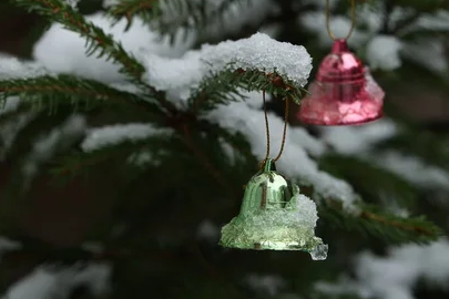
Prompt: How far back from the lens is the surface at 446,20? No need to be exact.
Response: 70 cm.

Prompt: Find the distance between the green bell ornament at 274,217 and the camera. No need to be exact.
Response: 48 cm.

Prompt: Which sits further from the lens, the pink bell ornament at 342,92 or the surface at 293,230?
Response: The pink bell ornament at 342,92.

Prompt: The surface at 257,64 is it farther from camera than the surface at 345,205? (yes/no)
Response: No.

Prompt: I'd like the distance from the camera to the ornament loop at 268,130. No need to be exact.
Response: 52 cm.

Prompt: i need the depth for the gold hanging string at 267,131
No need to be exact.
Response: 46 cm.

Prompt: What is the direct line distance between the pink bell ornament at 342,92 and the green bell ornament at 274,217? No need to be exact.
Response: 11 cm.

